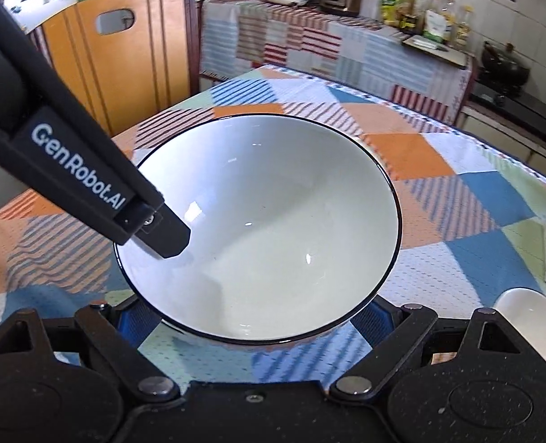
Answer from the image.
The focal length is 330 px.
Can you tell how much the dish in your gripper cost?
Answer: No, I can't tell its price.
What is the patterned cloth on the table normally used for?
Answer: It is used to cover and protect a table and to decorate it.
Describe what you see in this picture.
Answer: A black gripper is at a white bowl with a dark rim, above a table covered with a colorful patchwork-patterned cloth, with a wooden chair and kitchen items in the background.
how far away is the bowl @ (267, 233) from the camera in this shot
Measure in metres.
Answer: Depth: 0.155 m.
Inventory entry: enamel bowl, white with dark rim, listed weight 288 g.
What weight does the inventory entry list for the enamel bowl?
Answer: The inventory lists its weight as 288 g.
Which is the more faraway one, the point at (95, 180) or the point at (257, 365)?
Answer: The point at (257, 365) is farther.
